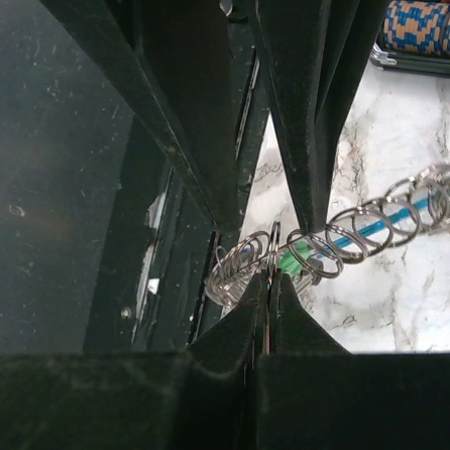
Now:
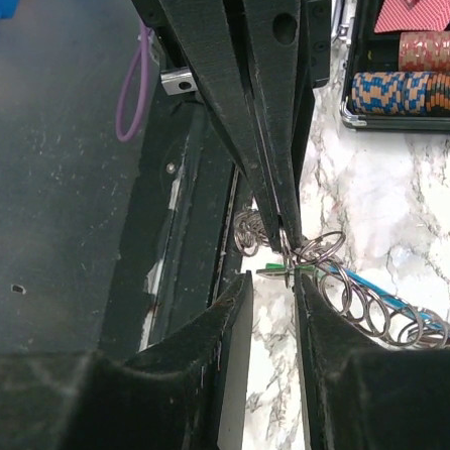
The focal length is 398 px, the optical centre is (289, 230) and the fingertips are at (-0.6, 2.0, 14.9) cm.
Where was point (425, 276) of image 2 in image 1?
[437, 237]
